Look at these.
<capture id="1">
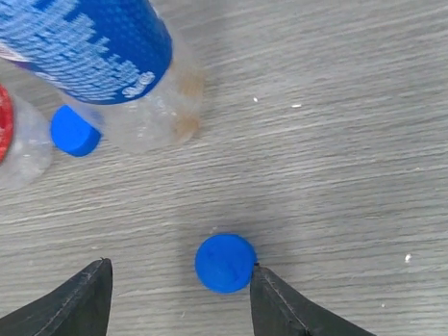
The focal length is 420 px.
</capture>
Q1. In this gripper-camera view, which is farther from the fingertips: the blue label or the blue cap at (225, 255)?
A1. blue label

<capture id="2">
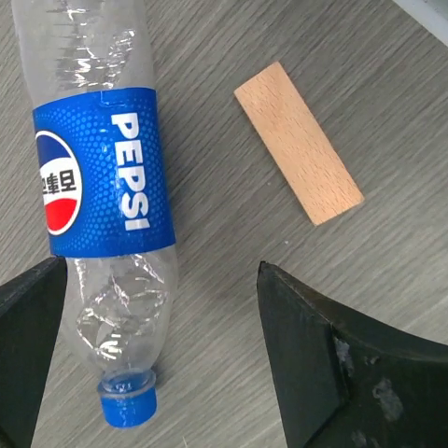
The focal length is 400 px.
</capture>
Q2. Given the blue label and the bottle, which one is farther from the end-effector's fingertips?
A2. bottle

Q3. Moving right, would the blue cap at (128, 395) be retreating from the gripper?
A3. No.

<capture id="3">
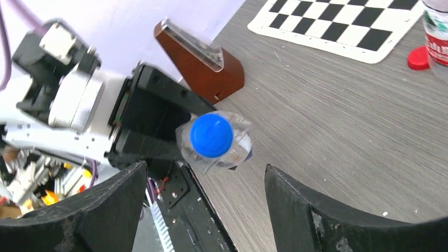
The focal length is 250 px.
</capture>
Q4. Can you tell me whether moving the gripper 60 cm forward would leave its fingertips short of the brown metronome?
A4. No.

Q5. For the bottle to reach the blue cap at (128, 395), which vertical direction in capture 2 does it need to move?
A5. down

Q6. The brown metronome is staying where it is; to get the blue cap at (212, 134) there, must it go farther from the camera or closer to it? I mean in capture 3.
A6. farther

